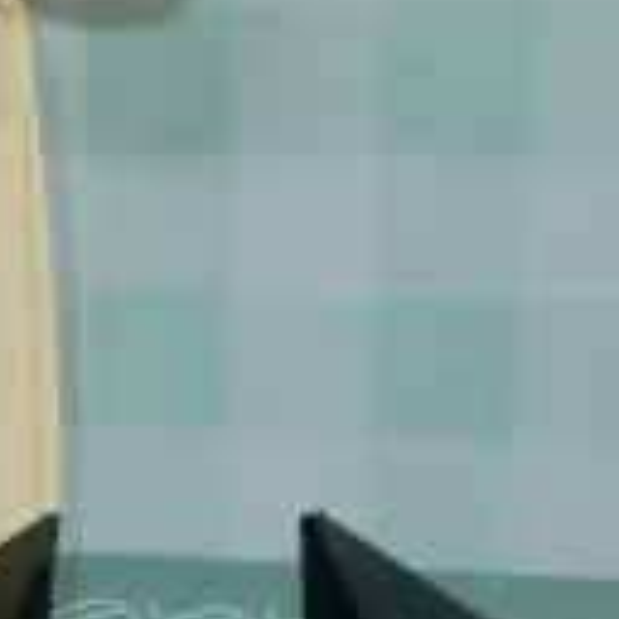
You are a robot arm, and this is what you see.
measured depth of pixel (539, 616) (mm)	331
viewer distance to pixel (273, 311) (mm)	314
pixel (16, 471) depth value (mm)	320
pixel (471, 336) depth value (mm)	316
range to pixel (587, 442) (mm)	322
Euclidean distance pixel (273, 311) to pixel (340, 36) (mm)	77
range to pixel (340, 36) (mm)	302
